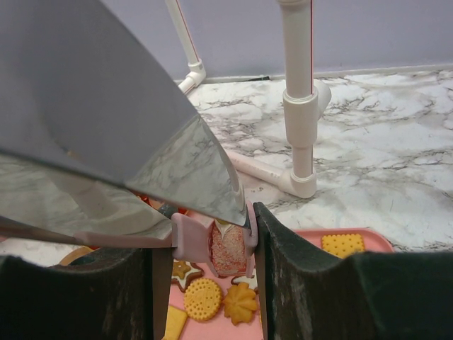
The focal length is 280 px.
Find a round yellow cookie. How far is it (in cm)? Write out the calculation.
Location: (203, 293)
Edge pixels: (184, 299), (221, 299)
Apparent size = 221 - 184 = 37 px
True size ≈ 4.6 cm
Distance from the camera = focal length · true size / apparent size = 280 · 4.6 / 37 = 34.8 cm
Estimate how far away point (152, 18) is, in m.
0.601
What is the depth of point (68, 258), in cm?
42.8
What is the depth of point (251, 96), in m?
0.583
